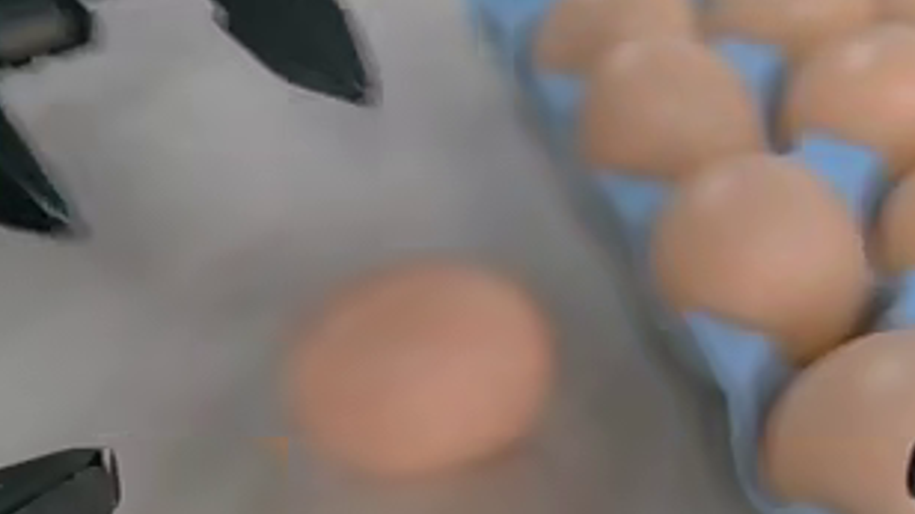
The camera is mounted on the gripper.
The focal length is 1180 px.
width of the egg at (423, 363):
5.1 cm
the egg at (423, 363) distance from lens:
20.9 cm
